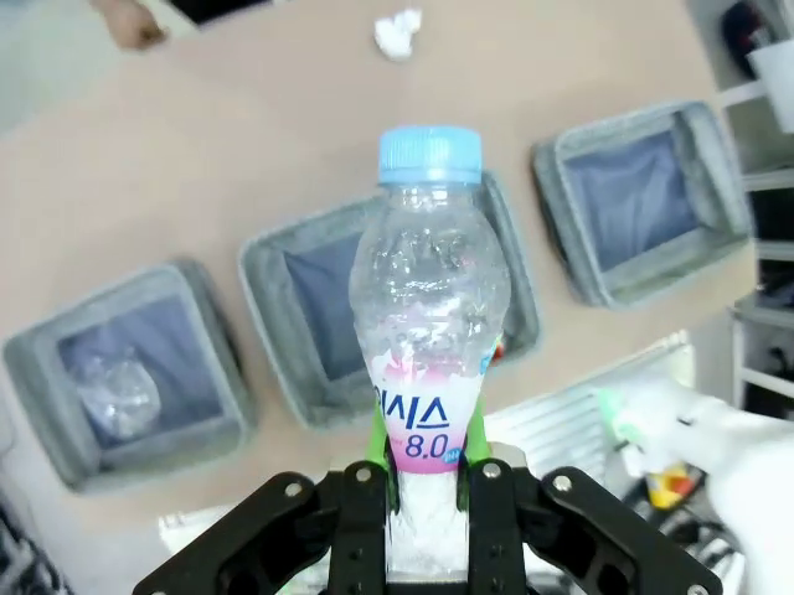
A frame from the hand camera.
Camera-to-blue-capped bottle range? Measure in centimeters. A rough figure will do. Say it as you would aloud.
eleven centimetres
I'm curious how wide the blue-capped bottle is. Measure in centimeters. A rough figure will do. Say it as you would aloud.
four centimetres
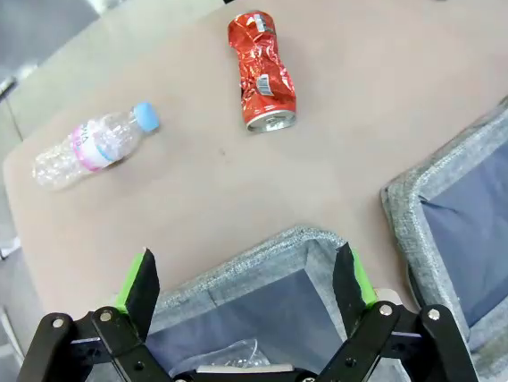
Camera-to-blue-capped bottle range? Measure in centimeters. A rough figure will do. Say it as you would aloud.
thirty-three centimetres
I'm curious how wide the crushed red can is. Measure in centimeters. A rough figure will do. Say it as you would aloud.
five centimetres
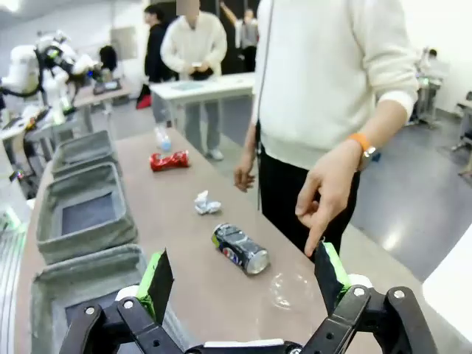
Camera-to-dark crushed drink can range? Measure in centimeters. A rough figure will do. Say it as you would aloud.
forty-nine centimetres
I'm curious how wide the dark crushed drink can is. Measure in centimeters. A rough figure will do. Say it as you would aloud.
five centimetres
